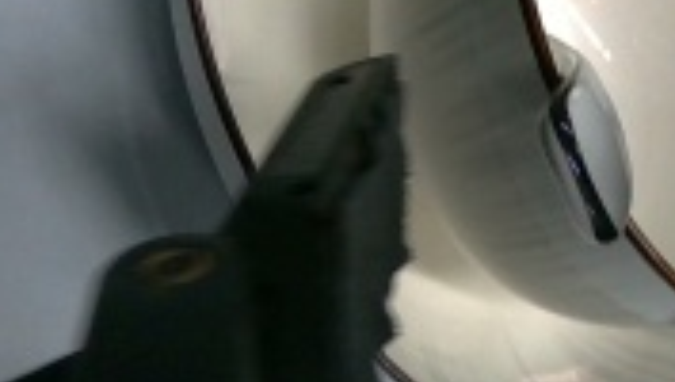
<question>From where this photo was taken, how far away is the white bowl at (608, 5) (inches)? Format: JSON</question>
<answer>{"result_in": 8.1}</answer>
